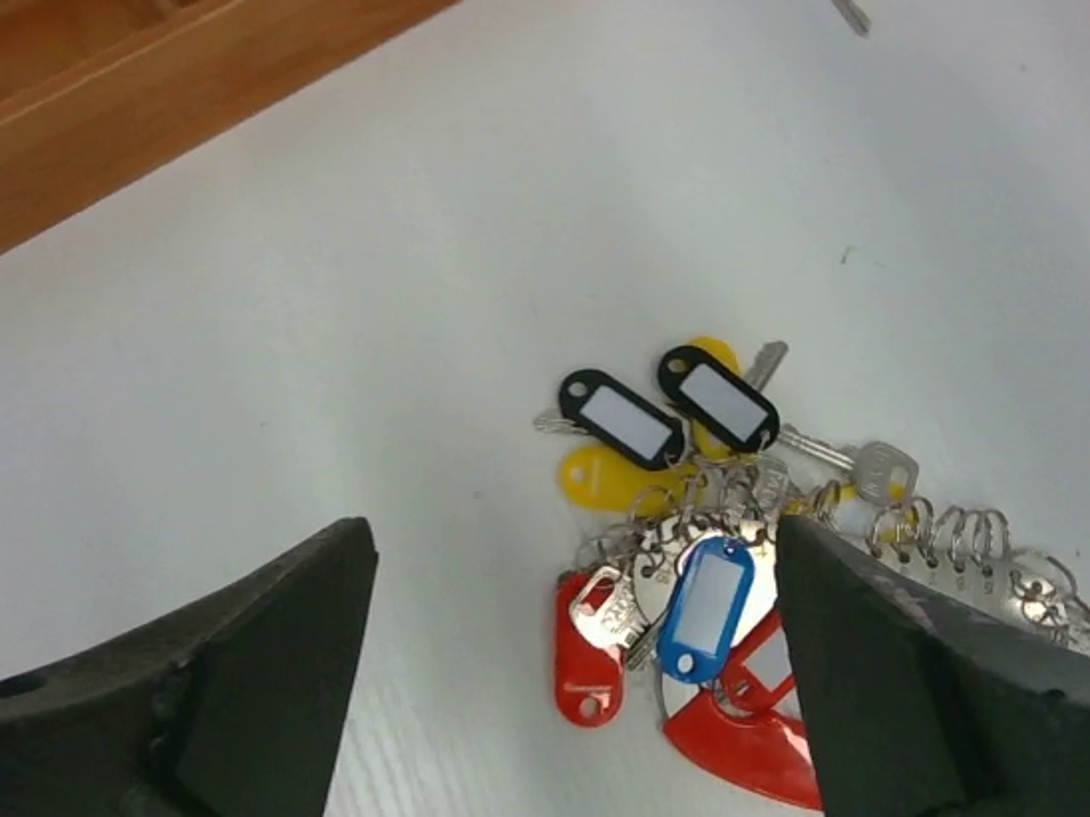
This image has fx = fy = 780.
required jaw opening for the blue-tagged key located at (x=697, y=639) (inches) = 0.9
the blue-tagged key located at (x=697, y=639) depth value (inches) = 9.7
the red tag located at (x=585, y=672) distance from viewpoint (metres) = 0.244
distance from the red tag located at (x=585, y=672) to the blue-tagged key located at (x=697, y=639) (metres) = 0.037
